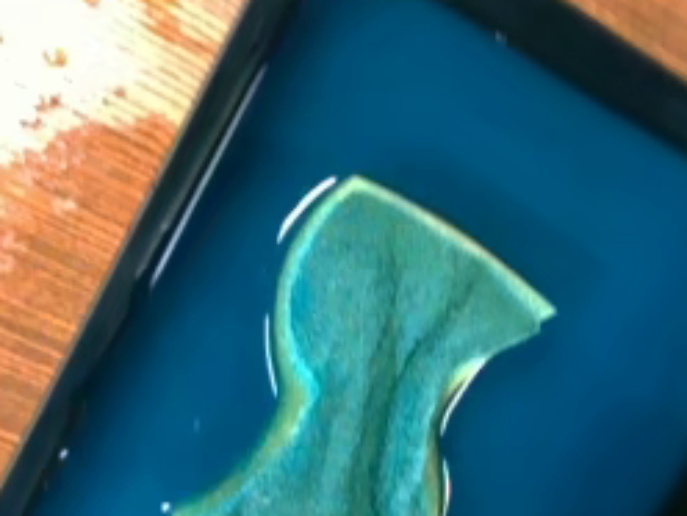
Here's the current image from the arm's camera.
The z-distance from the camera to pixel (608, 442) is 27 centimeters.
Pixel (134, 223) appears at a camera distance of 26 centimeters.
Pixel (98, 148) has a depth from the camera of 26 centimeters.
